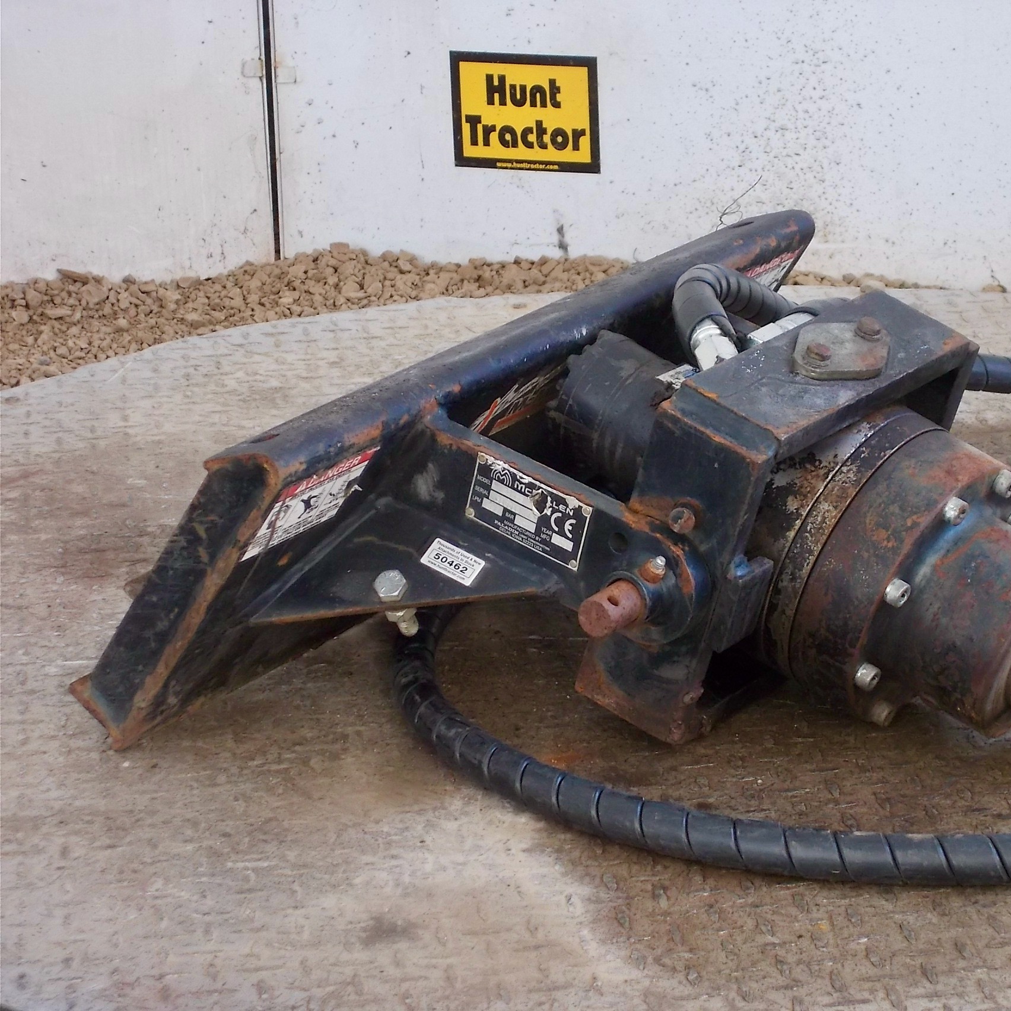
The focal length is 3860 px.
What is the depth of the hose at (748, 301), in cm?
262.2
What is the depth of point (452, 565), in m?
2.486
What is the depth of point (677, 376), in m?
2.546
